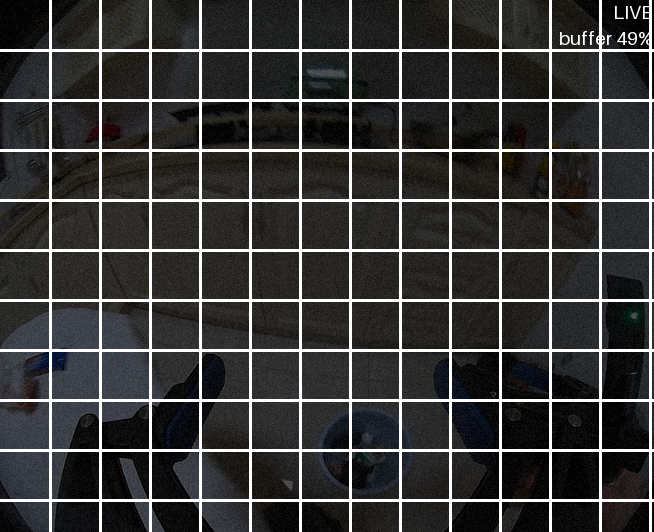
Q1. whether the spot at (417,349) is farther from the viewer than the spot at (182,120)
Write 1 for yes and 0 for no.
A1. 1

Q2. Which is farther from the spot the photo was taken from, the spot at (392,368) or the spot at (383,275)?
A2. The spot at (392,368) is further.

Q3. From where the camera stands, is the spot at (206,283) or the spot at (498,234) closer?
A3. the spot at (498,234)

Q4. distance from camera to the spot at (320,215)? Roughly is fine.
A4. 70 centimetres or so.

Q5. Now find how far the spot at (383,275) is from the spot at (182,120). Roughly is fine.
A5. That's roughly 82 centimetres.

